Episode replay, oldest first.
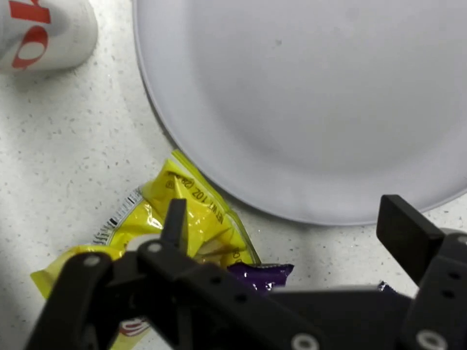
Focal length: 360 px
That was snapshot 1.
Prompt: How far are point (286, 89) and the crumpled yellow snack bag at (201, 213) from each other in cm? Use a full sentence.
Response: The segment joining point (286, 89) and the crumpled yellow snack bag at (201, 213) has a length of 10.0 centimetres.

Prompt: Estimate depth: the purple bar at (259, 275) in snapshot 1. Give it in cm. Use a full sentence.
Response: The camera sees the purple bar at (259, 275) in snapshot 1 at a depth of 25.8 centimetres.

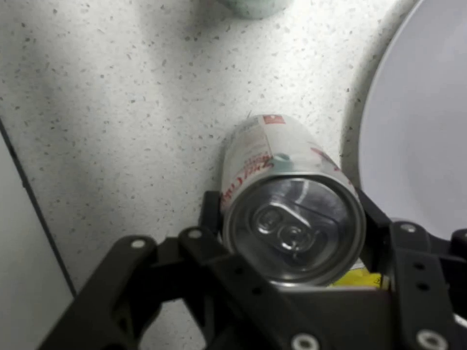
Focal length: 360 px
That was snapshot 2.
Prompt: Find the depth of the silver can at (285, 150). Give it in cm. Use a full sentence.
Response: Relative to the camera, the silver can at (285, 150) sits at a depth of 15.7 centimetres.

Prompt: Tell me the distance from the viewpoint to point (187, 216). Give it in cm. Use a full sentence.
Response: The camera is separated from point (187, 216) by 26.5 centimetres.

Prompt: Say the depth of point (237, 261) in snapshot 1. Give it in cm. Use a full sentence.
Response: Point (237, 261) in snapshot 1 appears at a camera distance of 26.7 centimetres.

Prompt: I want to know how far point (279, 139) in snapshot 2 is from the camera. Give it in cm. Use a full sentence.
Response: Point (279, 139) in snapshot 2 is at a depth of 17.1 centimetres.

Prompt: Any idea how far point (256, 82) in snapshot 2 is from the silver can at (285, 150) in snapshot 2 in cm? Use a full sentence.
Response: distance from point (256, 82) in snapshot 2 to the silver can at (285, 150) in snapshot 2 is roughly 8.7 centimetres

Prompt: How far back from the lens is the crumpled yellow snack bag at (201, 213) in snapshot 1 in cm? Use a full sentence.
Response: The estimated depth of the crumpled yellow snack bag at (201, 213) in snapshot 1 from the camera is 23.1 centimetres.

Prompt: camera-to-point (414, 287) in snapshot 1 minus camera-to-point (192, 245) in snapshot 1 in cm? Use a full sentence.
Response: From the camera, point (414, 287) in snapshot 1 is more distant than point (192, 245) in snapshot 1 by 5.5 centimetres.

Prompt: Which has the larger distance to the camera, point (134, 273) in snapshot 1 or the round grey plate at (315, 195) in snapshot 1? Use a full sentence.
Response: Of point (134, 273) in snapshot 1 and the round grey plate at (315, 195) in snapshot 1, the more distant from the viewpoint is the round grey plate at (315, 195) in snapshot 1.

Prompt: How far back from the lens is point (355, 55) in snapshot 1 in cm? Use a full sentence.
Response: In camera coordinates, point (355, 55) in snapshot 1 has a depth of 22.8 centimetres.

